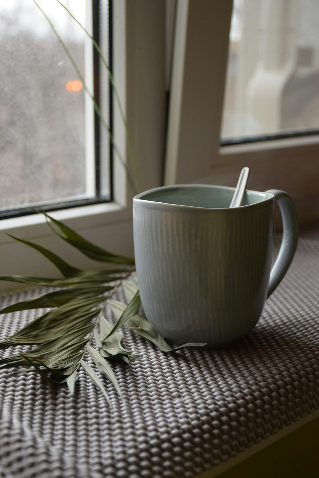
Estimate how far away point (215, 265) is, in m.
0.349
